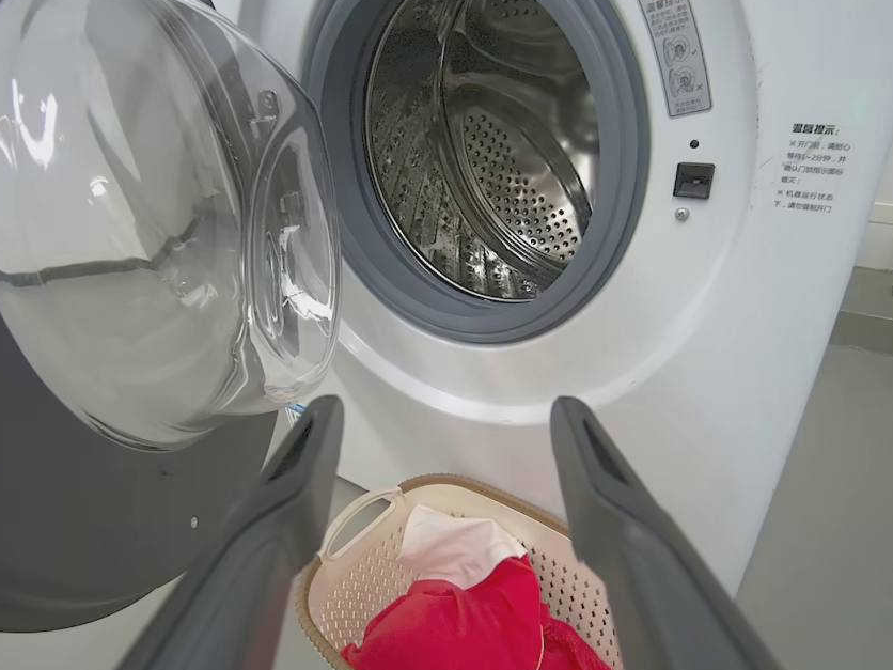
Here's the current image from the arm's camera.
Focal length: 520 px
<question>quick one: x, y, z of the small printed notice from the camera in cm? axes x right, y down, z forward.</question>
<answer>[21.3, -9.4, 27.0]</answer>
